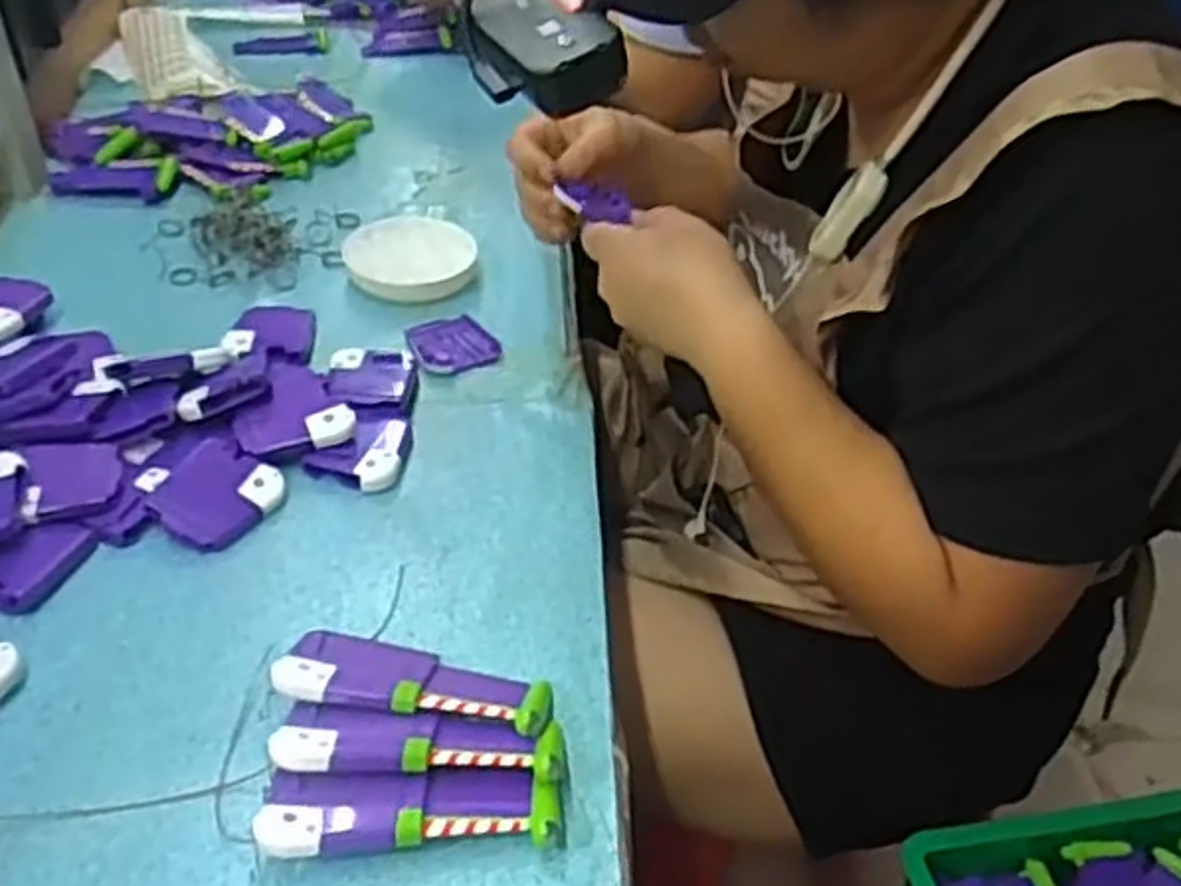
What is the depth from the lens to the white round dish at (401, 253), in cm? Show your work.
Edge pixels: (341, 259), (478, 259)
Actual size parallel to the image plane ≈ 9.5 cm
Size in pixels = 478 − 341 = 137 px
Focal length ≈ 1130 px
Depth = focal length × actual size ÷ size in pixels = 1130 × 9.5 ÷ 137 = 78.4 cm
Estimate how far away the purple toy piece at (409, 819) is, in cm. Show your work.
Edge pixels: (254, 817), (563, 814)
Actual size parallel to the image plane ≈ 12.6 cm
Size in pixels = √((563 − 254)² + (817 − 814)²) = 309 px
Depth = focal length × actual size ÷ size in pixels = 1130 × 12.6 ÷ 309 = 46.1 cm
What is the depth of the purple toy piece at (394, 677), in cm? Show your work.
Edge pixels: (272, 662), (553, 703)
Actual size parallel to the image plane ≈ 12.8 cm
Size in pixels = √((553 − 272)² + (703 − 662)²) = 284 px
Depth = focal length × actual size ÷ size in pixels = 1130 × 12.8 ÷ 284 = 50.9 cm
